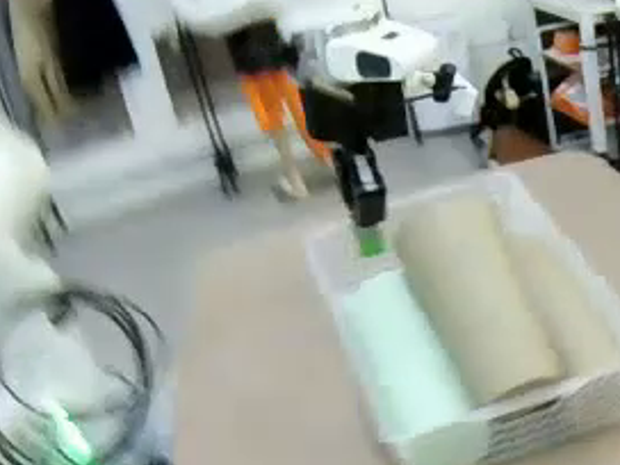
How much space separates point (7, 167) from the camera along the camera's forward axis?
3.067 ft

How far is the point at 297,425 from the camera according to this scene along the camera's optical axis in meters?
0.716

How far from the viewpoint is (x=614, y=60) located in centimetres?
298.8

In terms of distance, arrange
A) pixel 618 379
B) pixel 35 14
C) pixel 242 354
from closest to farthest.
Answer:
1. pixel 618 379
2. pixel 242 354
3. pixel 35 14

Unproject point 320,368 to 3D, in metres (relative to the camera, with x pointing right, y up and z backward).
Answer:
(0.009, -0.131, -0.797)

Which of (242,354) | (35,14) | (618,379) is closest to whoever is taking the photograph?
(618,379)

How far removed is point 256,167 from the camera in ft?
14.220

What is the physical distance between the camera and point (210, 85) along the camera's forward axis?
418.5 cm

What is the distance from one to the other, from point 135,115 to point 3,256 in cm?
340.3

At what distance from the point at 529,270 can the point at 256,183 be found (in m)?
3.495

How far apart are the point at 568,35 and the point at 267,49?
1258mm

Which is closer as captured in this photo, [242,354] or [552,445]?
[552,445]

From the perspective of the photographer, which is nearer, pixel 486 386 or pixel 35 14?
pixel 486 386

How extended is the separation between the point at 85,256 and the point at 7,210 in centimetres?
305.2

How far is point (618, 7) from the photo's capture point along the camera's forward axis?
2.829 meters

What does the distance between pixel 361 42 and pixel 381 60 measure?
0.074 feet

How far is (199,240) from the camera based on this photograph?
11.911ft

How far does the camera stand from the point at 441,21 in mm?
4191

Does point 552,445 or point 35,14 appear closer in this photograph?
point 552,445

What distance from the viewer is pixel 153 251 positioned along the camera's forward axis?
12.025 feet

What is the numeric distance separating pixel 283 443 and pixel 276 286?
12.50 inches

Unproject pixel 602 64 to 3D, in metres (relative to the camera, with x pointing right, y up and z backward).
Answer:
(1.109, 0.676, -3.040)

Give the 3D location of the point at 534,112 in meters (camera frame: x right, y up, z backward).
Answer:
(1.017, 0.571, -3.710)
